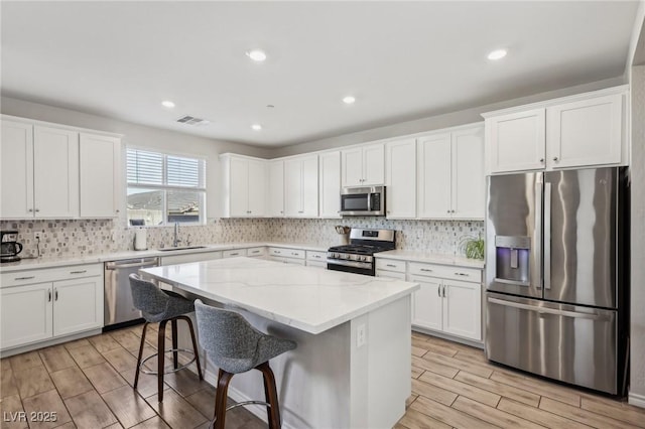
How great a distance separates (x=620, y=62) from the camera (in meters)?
2.73

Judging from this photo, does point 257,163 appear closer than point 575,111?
No

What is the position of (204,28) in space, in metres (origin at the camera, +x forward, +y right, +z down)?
(2.20, -0.81, -1.27)

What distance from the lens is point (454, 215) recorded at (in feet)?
12.5

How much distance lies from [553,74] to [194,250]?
4655 millimetres

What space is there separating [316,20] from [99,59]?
73.7 inches

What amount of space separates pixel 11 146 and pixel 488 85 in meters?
4.93

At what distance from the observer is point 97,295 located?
3746mm

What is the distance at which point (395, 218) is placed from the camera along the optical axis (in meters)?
4.31

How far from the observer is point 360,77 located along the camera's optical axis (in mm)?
3000

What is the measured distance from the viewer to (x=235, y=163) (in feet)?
18.2

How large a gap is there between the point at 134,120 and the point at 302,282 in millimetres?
3638

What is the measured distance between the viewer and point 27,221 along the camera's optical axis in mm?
3709

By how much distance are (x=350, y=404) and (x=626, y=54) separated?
3383mm

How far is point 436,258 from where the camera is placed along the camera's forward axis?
147 inches

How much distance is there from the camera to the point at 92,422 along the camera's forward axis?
2.21 metres

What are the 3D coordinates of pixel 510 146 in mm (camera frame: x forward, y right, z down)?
(3021, 1771, -641)

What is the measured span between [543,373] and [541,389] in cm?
16

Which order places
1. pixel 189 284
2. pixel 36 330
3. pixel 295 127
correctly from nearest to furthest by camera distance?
pixel 189 284
pixel 36 330
pixel 295 127

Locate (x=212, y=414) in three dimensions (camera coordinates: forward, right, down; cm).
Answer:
(229, -79, 143)

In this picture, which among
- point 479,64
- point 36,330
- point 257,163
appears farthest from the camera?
point 257,163

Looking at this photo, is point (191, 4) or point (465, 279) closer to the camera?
point (191, 4)

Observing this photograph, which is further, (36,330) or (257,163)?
(257,163)
